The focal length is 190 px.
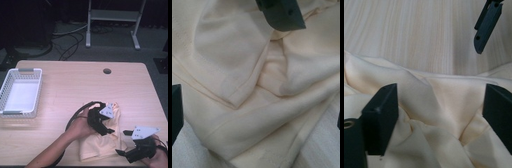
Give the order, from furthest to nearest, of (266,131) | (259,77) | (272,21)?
(259,77) → (266,131) → (272,21)

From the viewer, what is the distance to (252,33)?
0.466ft

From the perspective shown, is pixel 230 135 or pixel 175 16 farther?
pixel 175 16

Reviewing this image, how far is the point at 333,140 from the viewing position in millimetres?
128

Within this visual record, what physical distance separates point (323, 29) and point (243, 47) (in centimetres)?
6.1

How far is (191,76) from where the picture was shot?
5.70 inches

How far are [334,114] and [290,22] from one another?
0.252ft

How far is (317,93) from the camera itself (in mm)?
134

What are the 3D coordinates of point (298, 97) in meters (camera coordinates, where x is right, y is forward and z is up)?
(0.030, 0.134, -0.009)

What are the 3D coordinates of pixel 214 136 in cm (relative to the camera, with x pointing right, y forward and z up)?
(-2.7, 11.9, -3.3)

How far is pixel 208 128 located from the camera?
0.121 metres

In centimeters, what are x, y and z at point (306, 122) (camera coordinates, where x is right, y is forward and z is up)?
(3.5, 13.3, -2.6)

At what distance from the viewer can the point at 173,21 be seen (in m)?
0.145

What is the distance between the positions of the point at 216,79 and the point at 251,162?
0.063 metres

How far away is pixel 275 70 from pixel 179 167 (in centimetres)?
9.4

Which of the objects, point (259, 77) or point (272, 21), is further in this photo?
point (259, 77)

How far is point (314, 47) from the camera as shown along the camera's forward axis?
145 mm

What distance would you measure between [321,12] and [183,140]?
135 millimetres

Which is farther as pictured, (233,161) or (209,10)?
(209,10)

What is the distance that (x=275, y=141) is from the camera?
0.126m

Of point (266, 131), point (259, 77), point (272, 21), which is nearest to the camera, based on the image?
point (272, 21)

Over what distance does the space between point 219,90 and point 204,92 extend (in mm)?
13

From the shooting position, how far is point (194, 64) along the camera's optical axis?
5.77 inches
